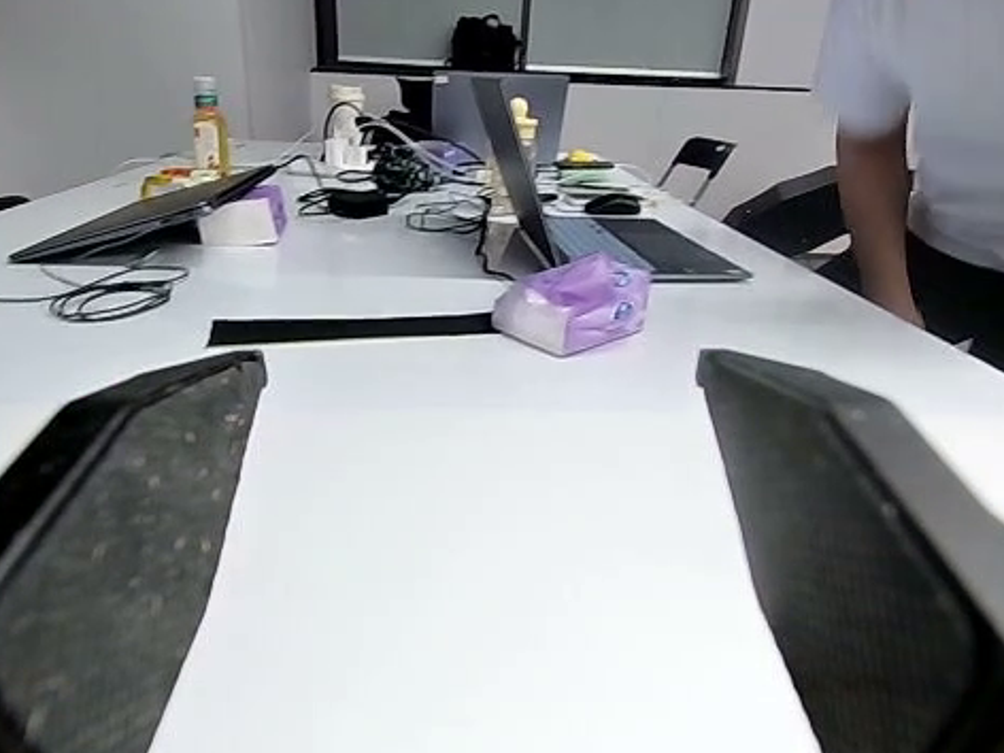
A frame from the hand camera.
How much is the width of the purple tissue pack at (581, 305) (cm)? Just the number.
7.9
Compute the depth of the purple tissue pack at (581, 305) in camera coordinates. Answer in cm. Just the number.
55.7
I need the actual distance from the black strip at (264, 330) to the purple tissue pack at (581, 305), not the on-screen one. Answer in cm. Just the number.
28.4
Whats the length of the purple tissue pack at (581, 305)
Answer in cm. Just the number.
14.2
